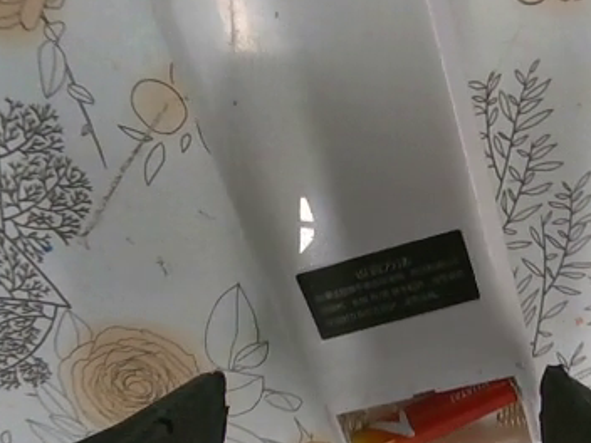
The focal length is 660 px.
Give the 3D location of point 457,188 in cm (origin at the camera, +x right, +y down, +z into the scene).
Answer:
(3.3, -0.7, 13.3)

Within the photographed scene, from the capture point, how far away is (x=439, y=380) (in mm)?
149

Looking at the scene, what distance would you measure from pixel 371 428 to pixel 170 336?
0.058 meters

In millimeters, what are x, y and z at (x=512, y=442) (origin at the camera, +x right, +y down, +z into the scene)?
(54, 55, 155)

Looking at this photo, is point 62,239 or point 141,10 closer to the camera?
point 141,10

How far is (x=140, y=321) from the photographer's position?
0.577 feet

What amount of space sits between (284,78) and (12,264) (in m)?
0.090

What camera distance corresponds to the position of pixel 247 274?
166mm

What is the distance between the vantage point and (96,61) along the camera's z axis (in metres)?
0.154

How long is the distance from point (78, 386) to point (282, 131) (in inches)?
3.92

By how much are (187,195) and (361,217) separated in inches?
1.80

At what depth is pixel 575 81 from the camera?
0.137m

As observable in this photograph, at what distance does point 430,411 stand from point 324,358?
0.030 meters

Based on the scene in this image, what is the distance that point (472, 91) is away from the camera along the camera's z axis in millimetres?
142

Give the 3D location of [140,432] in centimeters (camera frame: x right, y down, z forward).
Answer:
(-2.5, 3.4, 10.6)

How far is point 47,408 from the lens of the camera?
191 mm

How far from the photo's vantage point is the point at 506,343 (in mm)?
143

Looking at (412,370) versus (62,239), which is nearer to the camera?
(412,370)

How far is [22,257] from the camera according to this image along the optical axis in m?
0.175
